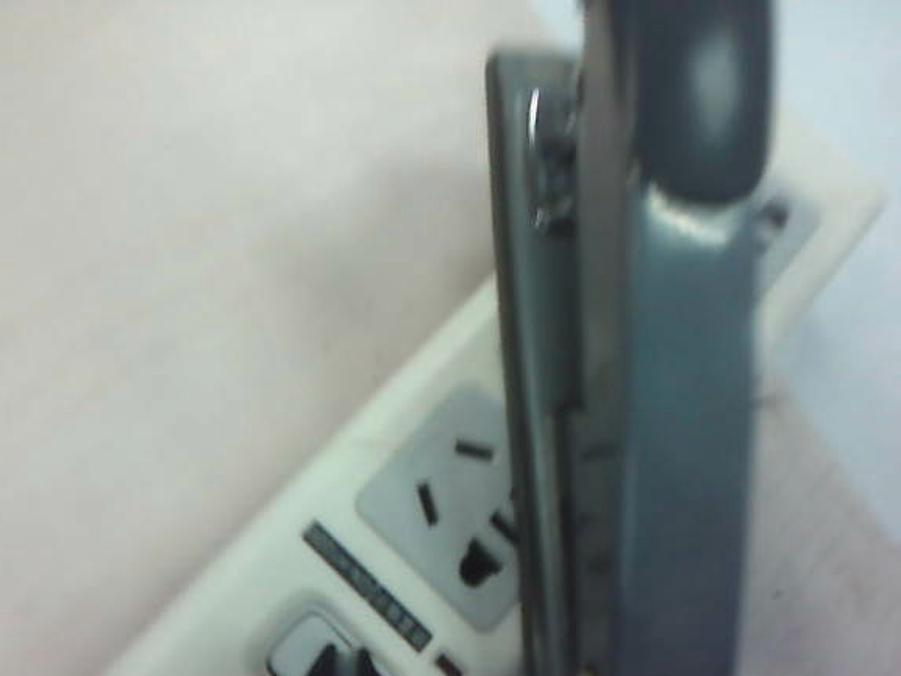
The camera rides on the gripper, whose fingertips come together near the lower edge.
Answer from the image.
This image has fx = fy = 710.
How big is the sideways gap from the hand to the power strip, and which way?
Right: 3 mm
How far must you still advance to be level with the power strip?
31 mm
